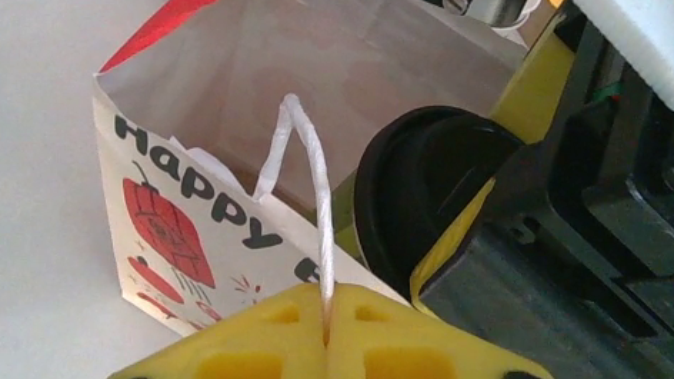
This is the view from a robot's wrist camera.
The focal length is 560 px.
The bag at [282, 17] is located 19.8 cm from the end effector's fingertips.
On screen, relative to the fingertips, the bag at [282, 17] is higher.
